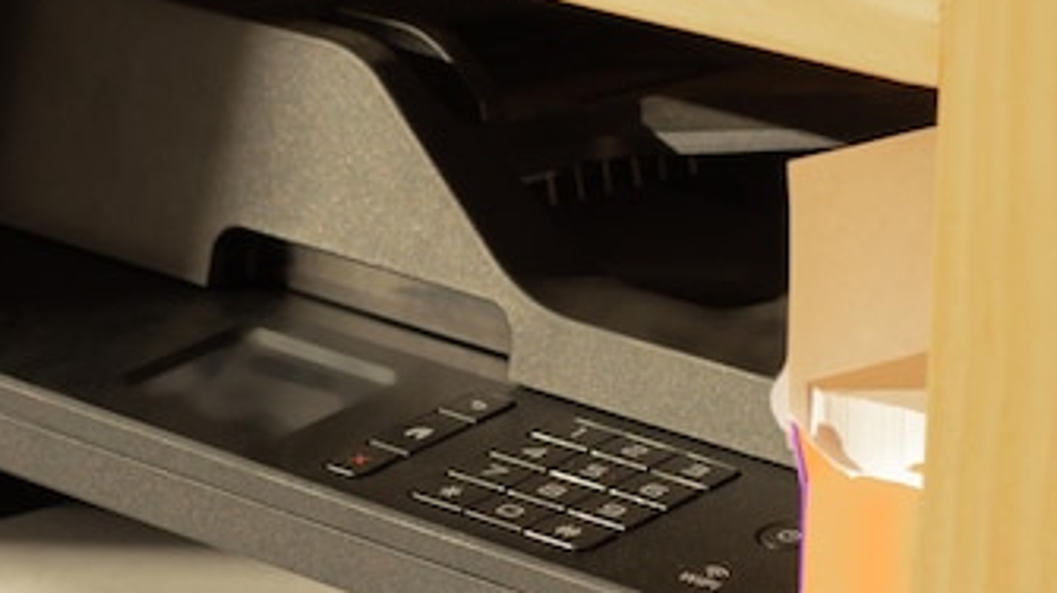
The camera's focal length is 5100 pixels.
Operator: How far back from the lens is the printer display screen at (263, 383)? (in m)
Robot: 1.624m from the camera.
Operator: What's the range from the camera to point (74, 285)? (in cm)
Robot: I'd say 169.9cm.
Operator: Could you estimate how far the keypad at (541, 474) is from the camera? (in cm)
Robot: It's 153.2cm away.
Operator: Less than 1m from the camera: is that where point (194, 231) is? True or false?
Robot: False
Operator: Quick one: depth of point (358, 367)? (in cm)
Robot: Estimated at 162.2cm.
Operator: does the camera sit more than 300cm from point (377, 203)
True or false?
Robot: False
